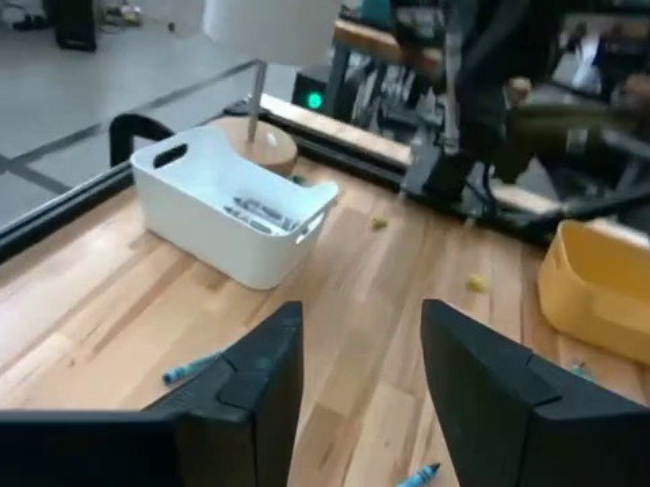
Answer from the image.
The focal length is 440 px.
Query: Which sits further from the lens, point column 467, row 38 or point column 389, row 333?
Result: point column 389, row 333
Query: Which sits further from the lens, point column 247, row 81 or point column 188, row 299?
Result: point column 247, row 81
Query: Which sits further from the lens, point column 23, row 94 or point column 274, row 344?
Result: point column 23, row 94
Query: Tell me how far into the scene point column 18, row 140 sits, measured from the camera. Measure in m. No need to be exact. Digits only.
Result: 2.11
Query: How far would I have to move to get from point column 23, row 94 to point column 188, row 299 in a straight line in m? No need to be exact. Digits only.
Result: 2.75
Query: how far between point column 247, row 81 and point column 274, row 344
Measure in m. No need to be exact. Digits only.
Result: 3.58
